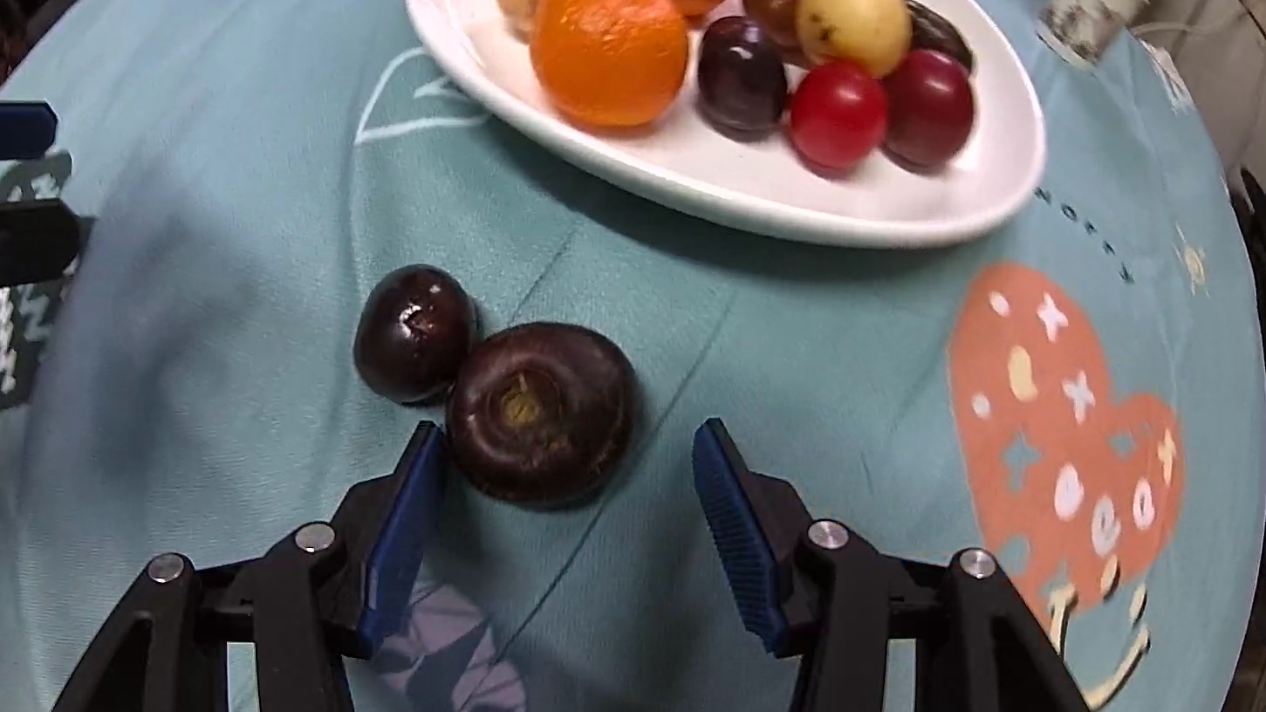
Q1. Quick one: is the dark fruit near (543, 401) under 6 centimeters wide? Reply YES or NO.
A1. YES

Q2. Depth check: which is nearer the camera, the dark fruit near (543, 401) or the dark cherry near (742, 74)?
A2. the dark fruit

